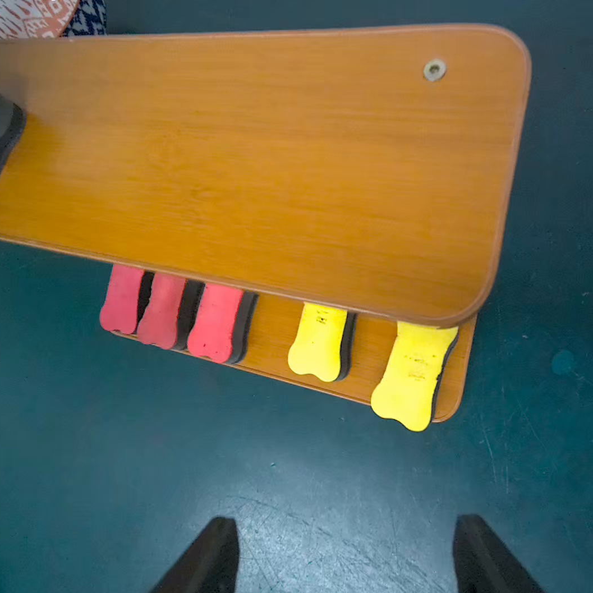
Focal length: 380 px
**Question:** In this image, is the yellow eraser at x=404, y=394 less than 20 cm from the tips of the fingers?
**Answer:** yep

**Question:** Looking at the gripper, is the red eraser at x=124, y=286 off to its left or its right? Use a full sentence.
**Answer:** Relative to the end effector, the red eraser at x=124, y=286 falls on the left.

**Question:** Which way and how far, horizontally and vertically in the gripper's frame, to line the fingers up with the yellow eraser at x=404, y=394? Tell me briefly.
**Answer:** Go 3.9 cm to the right and 4.7 cm down.

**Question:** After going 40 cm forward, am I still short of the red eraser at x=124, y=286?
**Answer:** nope

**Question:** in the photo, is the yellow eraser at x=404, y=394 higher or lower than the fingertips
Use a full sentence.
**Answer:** The yellow eraser at x=404, y=394 is higher in the photo.

